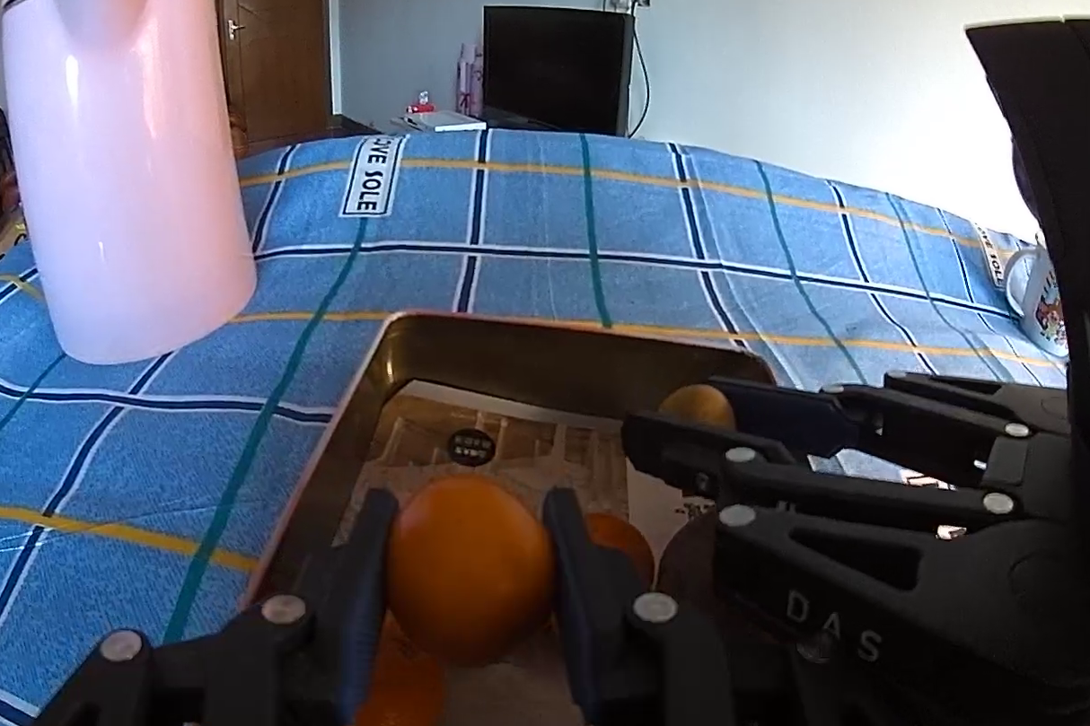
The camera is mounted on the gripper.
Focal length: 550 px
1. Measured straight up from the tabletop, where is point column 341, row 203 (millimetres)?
About 22 millimetres.
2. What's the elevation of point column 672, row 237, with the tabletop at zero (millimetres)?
About 15 millimetres.
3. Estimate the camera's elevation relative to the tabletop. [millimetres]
About 150 millimetres.
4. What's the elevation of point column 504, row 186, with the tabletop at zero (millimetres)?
About 33 millimetres.
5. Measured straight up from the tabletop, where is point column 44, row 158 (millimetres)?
About 113 millimetres.
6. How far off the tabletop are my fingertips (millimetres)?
About 45 millimetres.
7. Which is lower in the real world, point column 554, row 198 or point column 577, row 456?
Point column 577, row 456.
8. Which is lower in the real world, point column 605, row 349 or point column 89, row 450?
Point column 89, row 450.
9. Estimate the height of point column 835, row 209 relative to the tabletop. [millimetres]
About 44 millimetres.
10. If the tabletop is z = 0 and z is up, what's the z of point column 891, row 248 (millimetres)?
About 27 millimetres.
